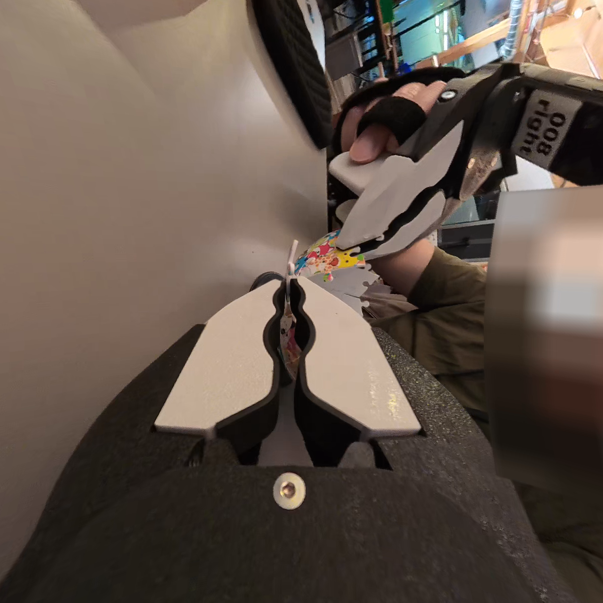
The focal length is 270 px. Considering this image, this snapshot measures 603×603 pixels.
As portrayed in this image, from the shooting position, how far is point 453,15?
499.0cm

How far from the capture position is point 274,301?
108 mm

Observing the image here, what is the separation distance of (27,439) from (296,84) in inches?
14.61

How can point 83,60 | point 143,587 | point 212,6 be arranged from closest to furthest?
point 143,587 → point 83,60 → point 212,6

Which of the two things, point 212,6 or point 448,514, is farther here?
point 212,6

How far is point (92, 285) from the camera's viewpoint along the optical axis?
101 millimetres

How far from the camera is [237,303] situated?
106mm

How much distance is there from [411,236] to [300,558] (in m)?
0.18

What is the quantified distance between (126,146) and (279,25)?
251 millimetres

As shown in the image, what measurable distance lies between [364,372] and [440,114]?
14.0 cm

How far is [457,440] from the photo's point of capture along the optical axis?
63 millimetres

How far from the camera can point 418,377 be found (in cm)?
7.9

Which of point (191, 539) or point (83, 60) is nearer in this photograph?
point (191, 539)

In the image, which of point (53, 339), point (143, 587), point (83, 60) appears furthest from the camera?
point (83, 60)

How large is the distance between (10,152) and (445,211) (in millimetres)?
230

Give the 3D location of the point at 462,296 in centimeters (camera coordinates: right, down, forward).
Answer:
(26.6, -0.8, 46.3)

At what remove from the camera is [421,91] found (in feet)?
0.55

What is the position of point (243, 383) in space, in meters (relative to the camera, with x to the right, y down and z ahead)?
(-0.016, 0.022, 0.074)

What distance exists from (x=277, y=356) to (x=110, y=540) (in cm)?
14.7

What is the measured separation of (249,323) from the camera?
9.5 centimetres

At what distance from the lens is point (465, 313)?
44.6cm

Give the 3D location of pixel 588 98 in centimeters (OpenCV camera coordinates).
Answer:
(15.1, -10.7, 14.9)
